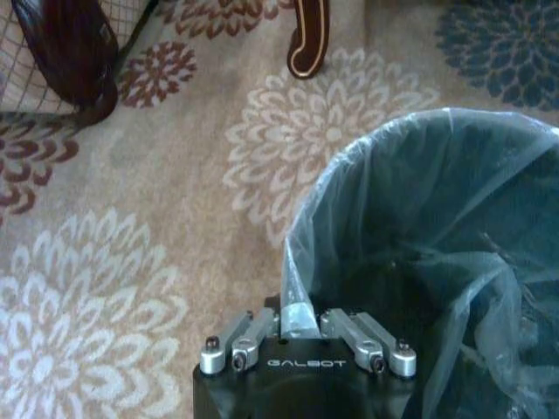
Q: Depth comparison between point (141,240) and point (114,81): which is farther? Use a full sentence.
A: When point (141,240) and point (114,81) are compared by camera distance, the farther is point (114,81).
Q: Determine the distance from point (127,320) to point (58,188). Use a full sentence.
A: Measured point to point, point (127,320) and point (58,188) are 0.322 m apart.
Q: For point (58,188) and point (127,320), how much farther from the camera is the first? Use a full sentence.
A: In this image, point (58,188) is behind point (127,320) by roughly 0.152 m.
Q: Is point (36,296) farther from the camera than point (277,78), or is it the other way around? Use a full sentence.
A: Between point (36,296) and point (277,78), the object deeper in the scene is point (277,78).
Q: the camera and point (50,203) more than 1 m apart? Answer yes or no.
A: No.
